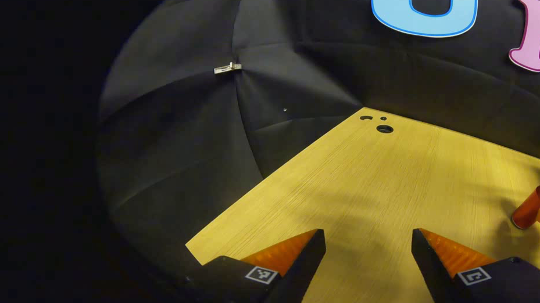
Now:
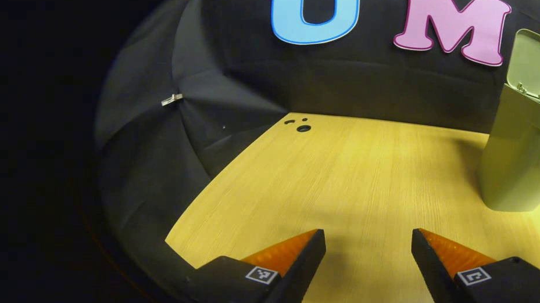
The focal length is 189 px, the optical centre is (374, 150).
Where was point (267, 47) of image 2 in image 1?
[359, 29]
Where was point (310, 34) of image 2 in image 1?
[419, 24]
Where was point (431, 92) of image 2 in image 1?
[528, 115]
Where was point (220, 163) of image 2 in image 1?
[270, 150]
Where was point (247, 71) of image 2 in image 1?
[327, 51]
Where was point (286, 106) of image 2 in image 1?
[362, 99]
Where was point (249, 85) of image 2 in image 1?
[326, 68]
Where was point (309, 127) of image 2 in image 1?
[390, 129]
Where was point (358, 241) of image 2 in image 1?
hidden
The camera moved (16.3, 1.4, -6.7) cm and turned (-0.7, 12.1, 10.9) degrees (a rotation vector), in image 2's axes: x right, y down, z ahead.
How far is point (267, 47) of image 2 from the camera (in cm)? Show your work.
Same point in image 1: (359, 29)
Lens distortion: too large to triangulate
Depth ≈ 49.7 cm
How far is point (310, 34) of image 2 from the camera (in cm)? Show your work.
Same point in image 1: (419, 24)
Lens distortion: too large to triangulate
Depth ≈ 46.7 cm
